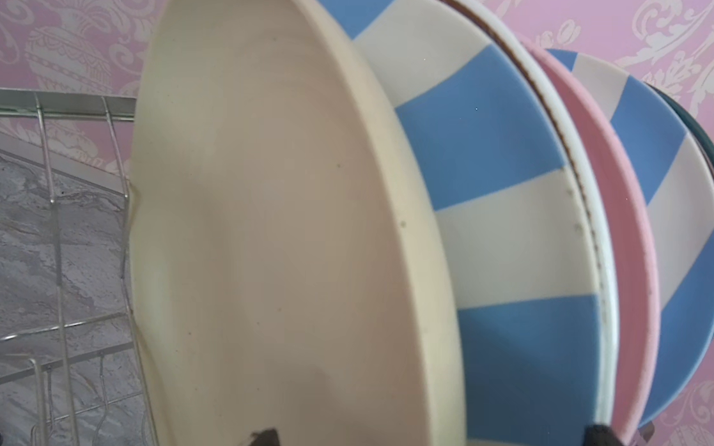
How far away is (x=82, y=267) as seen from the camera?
0.511 metres

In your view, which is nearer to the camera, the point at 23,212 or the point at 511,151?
the point at 511,151

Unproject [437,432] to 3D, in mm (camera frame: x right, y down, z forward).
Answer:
(14, 33, 73)

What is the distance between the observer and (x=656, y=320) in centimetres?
11.2

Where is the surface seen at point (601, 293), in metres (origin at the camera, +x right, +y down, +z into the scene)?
(0.054, 0.015, 0.088)

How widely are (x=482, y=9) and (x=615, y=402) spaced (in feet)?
0.370

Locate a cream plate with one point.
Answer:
(279, 229)

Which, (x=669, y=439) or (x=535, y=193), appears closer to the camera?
(x=535, y=193)

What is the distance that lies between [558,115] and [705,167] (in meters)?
0.121

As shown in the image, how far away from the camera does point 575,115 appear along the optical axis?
0.123 meters

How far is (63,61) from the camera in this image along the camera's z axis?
50.9 cm

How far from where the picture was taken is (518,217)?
0.098 m

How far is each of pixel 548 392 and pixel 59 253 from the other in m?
0.520

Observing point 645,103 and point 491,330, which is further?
point 645,103

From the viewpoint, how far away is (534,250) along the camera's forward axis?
0.096m

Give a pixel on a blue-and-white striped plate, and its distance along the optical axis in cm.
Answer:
(493, 178), 10.1 cm

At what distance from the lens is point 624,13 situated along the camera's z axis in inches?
14.99

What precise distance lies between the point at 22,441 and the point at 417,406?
1.505ft

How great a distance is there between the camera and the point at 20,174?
1.787 ft

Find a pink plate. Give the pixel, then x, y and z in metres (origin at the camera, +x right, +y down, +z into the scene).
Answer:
(620, 204), at (0.078, -0.005, 0.116)
